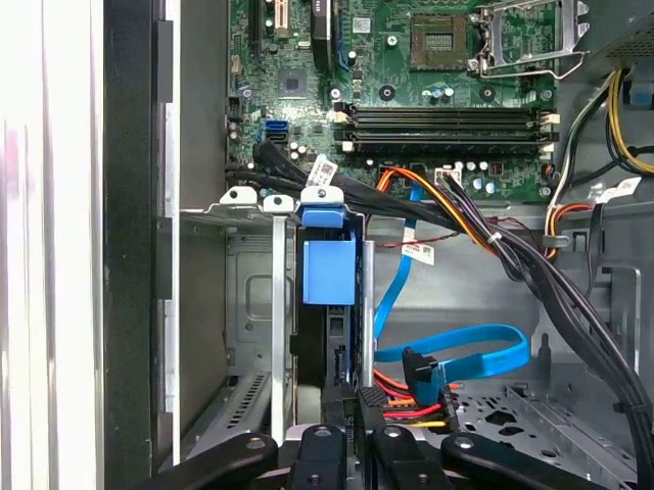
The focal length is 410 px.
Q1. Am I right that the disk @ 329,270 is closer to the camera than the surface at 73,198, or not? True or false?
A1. True.

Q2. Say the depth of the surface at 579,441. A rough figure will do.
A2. 0.23 m.

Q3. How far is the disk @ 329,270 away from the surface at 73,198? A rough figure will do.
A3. 0.27 m.

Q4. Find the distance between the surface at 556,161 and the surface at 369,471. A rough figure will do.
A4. 0.28 m.

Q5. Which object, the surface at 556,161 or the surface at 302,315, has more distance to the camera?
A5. The surface at 556,161.

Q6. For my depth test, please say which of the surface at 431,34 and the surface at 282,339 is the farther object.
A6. The surface at 431,34.

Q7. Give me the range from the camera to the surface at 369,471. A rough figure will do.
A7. 0.11 m.

